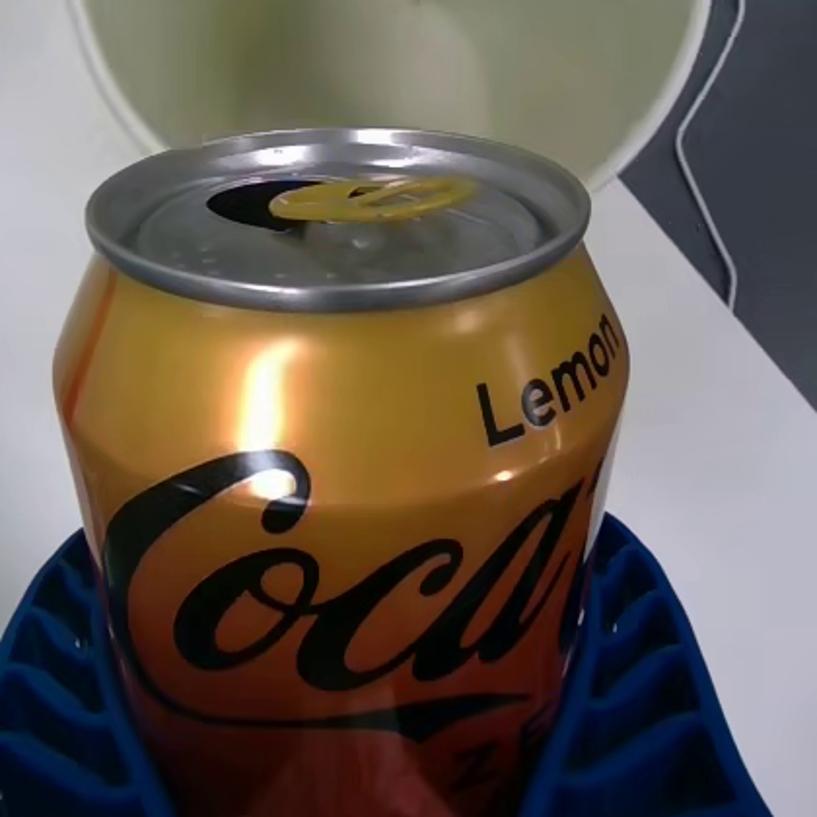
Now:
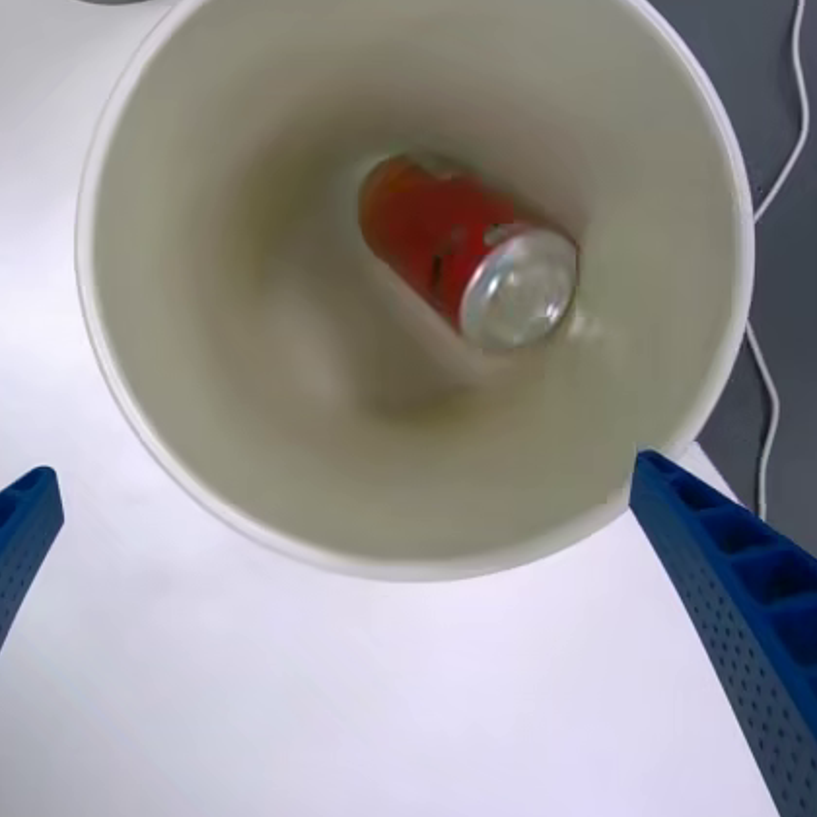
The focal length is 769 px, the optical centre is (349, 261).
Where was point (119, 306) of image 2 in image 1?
[117, 41]
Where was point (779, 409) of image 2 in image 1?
[735, 276]
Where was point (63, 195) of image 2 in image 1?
[29, 52]
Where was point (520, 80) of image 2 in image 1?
out of view
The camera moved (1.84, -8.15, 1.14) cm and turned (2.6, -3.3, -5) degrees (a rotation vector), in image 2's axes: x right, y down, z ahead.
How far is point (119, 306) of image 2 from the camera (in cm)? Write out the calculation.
Same point in image 1: (117, 41)
Lens distortion: small
Without the rotation = (117, 41) rotated by (-2.6, 3.3, 5) degrees = (185, 64)
Disparity in y = 64 - 306 = -242 px
Pixels from centre = 64 - 261 = -197 px
Depth = (focal length · move down - pixels from centre · move ahead) / disparity = (769 · (-8.15) - (-197) · 1.14) / (-242) = (-6267.35 - (-224.58)) / (-242) = -6042.77 / (-242) = 25.0 cm
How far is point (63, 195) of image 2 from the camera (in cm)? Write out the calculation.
Same point in image 1: (29, 52)
Lens distortion: small
Without the rotation = (29, 52) rotated by (-2.6, 3.3, 5) degrees = (100, 69)
Disparity in y = 69 - 195 = -126 px
Pixels from centre = 69 - 261 = -192 px
Depth = (focal length · move down - pixels from centre · move ahead) / disparity = (769 · (-8.15) - (-192) · 1.14) / (-126) = (-6267.35 - (-218.88)) / (-126) = -6048.47 / (-126) = 48.0 cm
